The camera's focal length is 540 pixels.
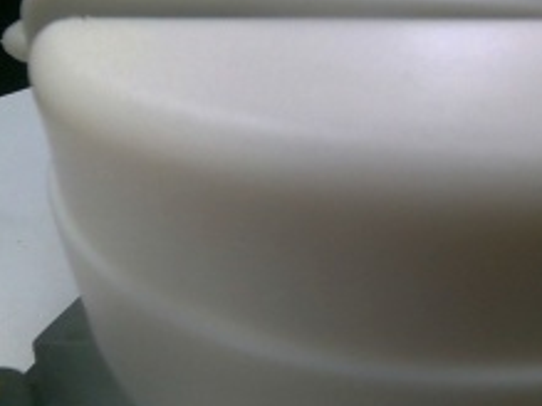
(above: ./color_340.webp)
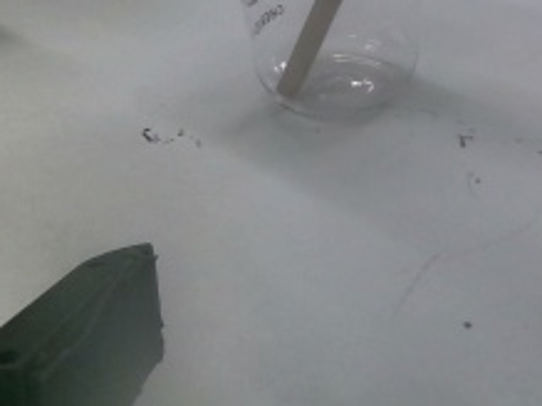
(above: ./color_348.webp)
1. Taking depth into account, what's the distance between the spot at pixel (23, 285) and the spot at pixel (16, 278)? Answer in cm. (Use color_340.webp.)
0.8 centimeters
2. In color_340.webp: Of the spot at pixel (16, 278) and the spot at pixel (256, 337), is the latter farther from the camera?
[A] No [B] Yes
[A] No
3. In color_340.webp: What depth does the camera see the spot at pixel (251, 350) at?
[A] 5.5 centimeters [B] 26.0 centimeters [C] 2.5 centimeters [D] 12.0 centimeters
[A] 5.5 centimeters
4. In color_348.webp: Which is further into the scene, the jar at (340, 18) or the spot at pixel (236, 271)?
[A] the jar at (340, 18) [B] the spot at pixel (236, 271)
[A] the jar at (340, 18)
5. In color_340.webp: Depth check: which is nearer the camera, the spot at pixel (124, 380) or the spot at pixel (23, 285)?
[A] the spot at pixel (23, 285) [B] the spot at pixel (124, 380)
[B] the spot at pixel (124, 380)
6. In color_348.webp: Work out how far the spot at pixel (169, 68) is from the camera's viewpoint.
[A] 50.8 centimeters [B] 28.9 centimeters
[B] 28.9 centimeters
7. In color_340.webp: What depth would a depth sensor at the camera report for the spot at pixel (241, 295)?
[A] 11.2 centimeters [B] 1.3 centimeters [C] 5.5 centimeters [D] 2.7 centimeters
[C] 5.5 centimeters
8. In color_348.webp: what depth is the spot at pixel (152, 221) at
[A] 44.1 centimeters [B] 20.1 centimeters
[B] 20.1 centimeters
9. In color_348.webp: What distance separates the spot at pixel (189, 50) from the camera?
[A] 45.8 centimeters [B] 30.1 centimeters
[B] 30.1 centimeters
